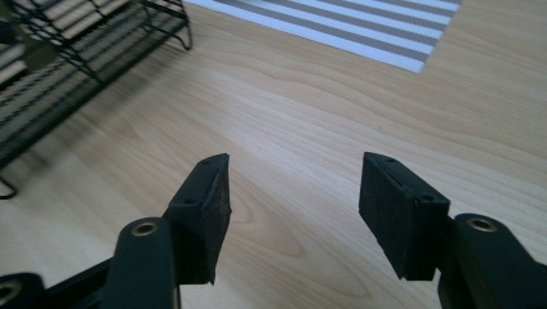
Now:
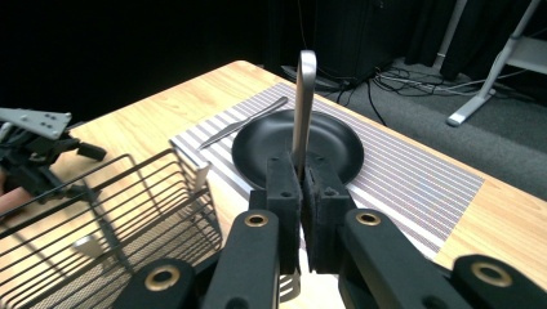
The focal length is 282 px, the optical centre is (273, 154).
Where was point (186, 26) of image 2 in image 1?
out of view
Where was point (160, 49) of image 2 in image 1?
out of view
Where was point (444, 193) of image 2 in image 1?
out of view
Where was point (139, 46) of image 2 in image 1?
out of view
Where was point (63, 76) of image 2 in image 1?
out of view
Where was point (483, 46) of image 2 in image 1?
out of view
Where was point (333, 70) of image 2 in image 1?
out of view
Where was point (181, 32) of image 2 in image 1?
out of view
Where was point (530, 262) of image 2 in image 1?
out of view
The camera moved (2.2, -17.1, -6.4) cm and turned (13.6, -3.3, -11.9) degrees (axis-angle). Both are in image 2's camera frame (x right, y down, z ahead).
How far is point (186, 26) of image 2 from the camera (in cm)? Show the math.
Match in image 1: out of view, so can't triangulate
Estimated depth ~ 129.6 cm
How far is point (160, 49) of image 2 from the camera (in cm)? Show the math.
Match in image 1: out of view, so can't triangulate
Estimated depth ~ 126.1 cm
